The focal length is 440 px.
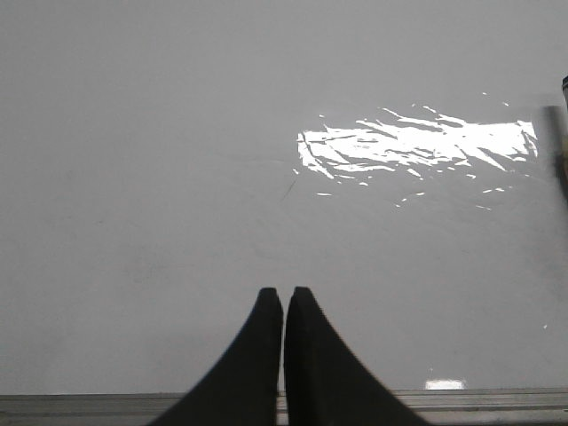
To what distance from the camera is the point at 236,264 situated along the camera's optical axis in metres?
0.290

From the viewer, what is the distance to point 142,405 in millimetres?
265

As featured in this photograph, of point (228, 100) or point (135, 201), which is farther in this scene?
point (228, 100)

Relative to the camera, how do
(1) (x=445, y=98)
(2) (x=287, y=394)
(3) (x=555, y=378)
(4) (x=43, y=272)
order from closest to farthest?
(2) (x=287, y=394), (3) (x=555, y=378), (4) (x=43, y=272), (1) (x=445, y=98)

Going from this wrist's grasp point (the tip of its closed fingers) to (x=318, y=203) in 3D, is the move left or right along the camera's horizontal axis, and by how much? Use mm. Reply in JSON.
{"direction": "right", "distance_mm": 24}

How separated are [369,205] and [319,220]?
37mm

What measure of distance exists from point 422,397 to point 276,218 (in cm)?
14.0

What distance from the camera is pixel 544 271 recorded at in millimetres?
285

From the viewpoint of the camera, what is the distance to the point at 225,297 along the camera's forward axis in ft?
0.929

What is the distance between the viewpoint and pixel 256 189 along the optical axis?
12.06 inches

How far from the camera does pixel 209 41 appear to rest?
0.350 m

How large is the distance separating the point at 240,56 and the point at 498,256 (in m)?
0.237

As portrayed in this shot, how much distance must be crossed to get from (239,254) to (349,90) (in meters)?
0.150

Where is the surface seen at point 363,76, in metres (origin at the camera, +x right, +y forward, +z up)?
(0.061, 0.339, 0.092)

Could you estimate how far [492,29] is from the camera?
0.352 meters

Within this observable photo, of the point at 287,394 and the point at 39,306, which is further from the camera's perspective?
the point at 39,306

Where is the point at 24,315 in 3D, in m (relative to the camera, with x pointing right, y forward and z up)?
(-0.166, 0.281, -0.076)

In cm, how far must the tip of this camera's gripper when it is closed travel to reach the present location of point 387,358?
17.9

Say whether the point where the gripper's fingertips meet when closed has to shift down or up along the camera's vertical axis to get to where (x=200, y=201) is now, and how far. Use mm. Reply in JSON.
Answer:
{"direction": "up", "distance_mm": 28}

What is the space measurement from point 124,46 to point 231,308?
22.3cm

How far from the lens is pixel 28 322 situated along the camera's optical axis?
0.280 m

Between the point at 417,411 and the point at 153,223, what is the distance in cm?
20.3

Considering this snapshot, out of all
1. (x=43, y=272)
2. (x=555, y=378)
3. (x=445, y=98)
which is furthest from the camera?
(x=445, y=98)

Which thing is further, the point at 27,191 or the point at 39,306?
the point at 27,191

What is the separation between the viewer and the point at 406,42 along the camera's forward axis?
0.350m

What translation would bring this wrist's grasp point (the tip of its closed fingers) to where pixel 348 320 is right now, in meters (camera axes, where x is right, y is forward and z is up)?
(0.041, 0.161, -0.046)

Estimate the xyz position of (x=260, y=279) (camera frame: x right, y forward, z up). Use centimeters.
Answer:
(-1.6, 28.6, -5.5)
